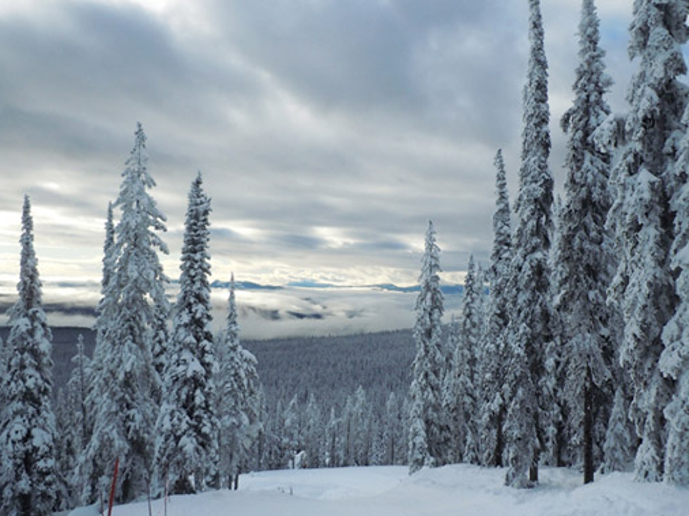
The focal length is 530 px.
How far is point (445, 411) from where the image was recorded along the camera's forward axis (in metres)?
43.4

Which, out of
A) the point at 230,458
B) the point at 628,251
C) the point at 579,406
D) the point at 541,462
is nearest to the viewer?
the point at 628,251

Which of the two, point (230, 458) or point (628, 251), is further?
point (230, 458)

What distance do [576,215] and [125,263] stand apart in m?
23.5

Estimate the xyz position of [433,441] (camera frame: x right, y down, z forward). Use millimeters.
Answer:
(7120, 14692, 40956)

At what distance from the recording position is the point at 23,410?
32.2 metres

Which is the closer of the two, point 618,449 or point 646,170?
point 646,170

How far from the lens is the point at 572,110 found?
24.4 m

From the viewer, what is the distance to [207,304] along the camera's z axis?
104ft

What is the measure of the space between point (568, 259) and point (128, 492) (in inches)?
1071

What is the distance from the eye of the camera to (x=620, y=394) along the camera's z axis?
23.5 metres

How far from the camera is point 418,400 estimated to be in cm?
4103

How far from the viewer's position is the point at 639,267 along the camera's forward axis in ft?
61.8

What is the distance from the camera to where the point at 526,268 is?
84.9 feet

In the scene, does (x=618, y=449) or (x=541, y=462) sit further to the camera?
(x=541, y=462)

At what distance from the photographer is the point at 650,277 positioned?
1813 cm

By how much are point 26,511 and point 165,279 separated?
16.9m

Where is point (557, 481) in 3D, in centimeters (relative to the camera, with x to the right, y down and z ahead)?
(1069, 1121, 2548)

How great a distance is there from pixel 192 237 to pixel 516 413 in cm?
2118

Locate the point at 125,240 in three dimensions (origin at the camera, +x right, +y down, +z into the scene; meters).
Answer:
(-12.12, -0.93, 29.56)

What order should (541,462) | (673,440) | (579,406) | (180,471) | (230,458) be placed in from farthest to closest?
(230,458)
(541,462)
(180,471)
(579,406)
(673,440)

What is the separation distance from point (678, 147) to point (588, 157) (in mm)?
6254

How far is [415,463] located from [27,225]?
3251cm
